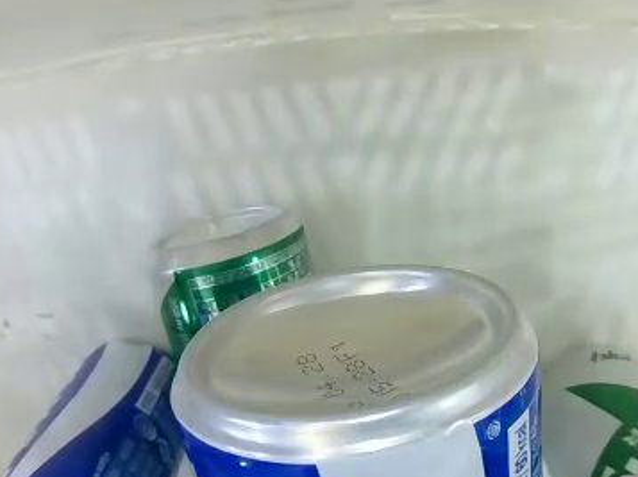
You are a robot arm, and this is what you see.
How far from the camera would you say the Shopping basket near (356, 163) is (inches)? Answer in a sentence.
The distance between the lens and the Shopping basket near (356, 163) is 8.9 inches.
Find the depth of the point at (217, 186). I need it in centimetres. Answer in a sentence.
The point at (217, 186) has a depth from the camera of 23.1 centimetres.
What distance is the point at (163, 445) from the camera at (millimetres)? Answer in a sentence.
The point at (163, 445) has a depth from the camera of 203 millimetres.
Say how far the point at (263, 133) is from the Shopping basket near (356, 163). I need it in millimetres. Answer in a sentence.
A string stretched from the point at (263, 133) to the Shopping basket near (356, 163) would measure 34 millimetres.
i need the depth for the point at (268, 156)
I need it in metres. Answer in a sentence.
Seen from the camera, the point at (268, 156) lies at a depth of 0.227 metres.
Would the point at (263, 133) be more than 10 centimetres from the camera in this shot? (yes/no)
yes
